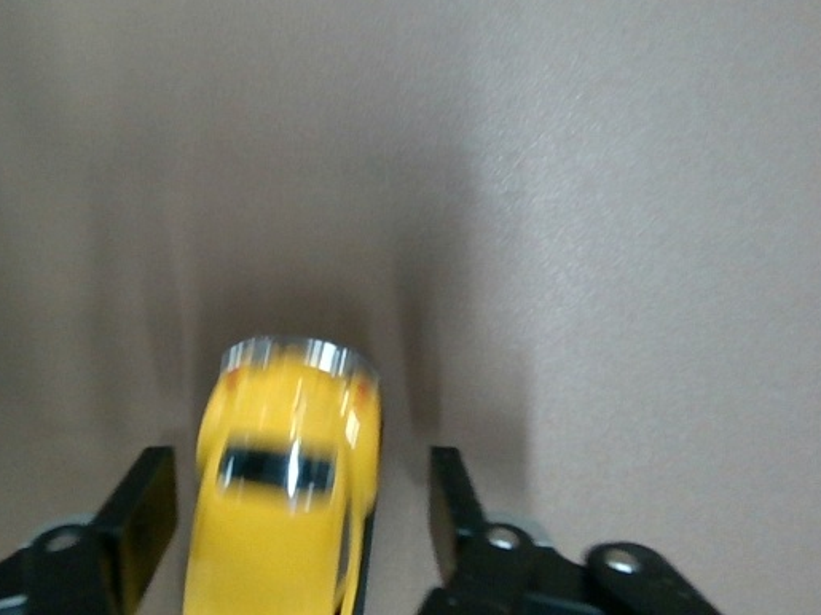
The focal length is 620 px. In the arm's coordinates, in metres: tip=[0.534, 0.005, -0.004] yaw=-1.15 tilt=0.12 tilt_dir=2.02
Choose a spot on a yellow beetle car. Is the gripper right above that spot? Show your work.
Yellow beetle car: pixel (289, 478)
Spot straight below the gripper: (300, 473)
Error right in the picture ≈ 0.005 m
Error up in the picture ≈ 0.016 m
Picture right, in the arm's axes = (cos(yaw), sin(yaw)) = (cos(-1.15), sin(-1.15)) = (0.408, -0.913)
Picture up, in the arm's axes = (-sin(yaw), cos(yaw)) = (0.913, 0.408)
Move = error right * picture right + error up * picture up = 0.005 * (0.408, -0.913) + 0.016 * (0.913, 0.408) = (0.017, 0.002) m
Goal = tip + move = (0.534, 0.005) + (0.017, 0.002) = (0.551, 0.007) m
Length of the move = sqrt(0.017^2 + 0.002^2) = 0.017 m
Lined up (within 0.02 m)? 0.017 < 0.02, so yes
